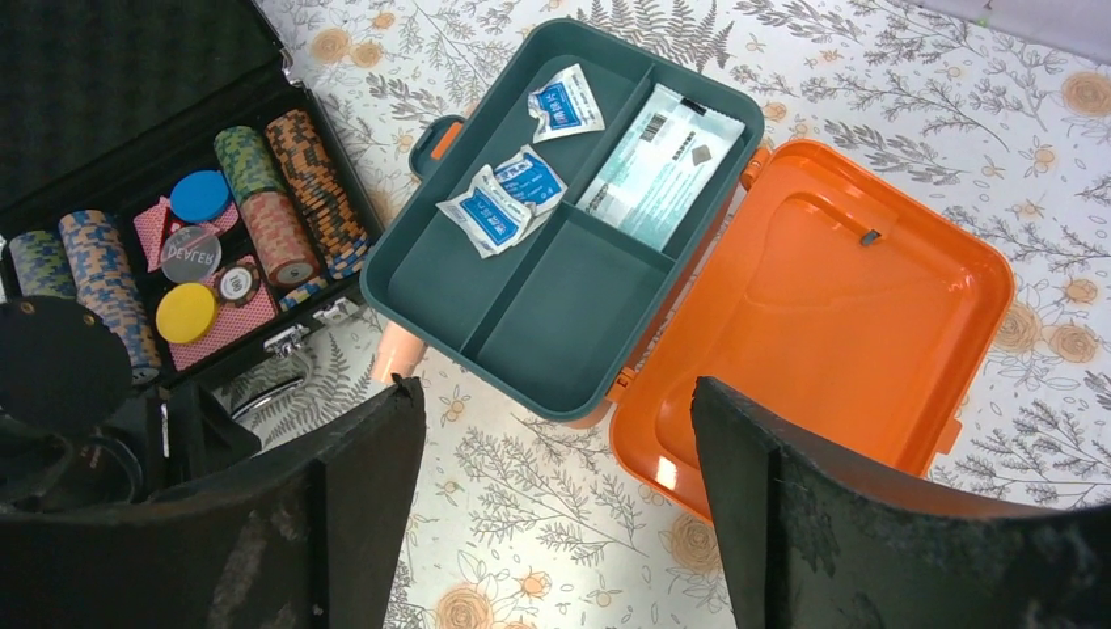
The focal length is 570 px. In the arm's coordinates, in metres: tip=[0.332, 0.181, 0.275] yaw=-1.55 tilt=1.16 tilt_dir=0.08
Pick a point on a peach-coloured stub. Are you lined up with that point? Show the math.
Peach-coloured stub: pixel (398, 357)
Where the gripper would land if lowered straight down: (610, 452)
Error right in the picture ≈ -0.153 m
Error up in the picture ≈ 0.068 m
Picture right, in the arm's axes = (cos(yaw), sin(yaw)) = (cos(-1.55), sin(-1.55)) = (0.021, -1.000)
Picture up, in the arm's axes = (-sin(yaw), cos(yaw)) = (1.000, 0.021)
Move = error right * picture right + error up * picture up = -0.153 * (0.021, -1.000) + 0.068 * (1.000, 0.021) = (0.065, 0.154) m
Target = tip + move = (0.332, 0.181) + (0.065, 0.154) = (0.397, 0.335) m
Distance to move = sqrt(0.065^2 + 0.154^2) = 0.167 m
Lined up (within 0.02 m)? 0.167 >= 0.02, so no
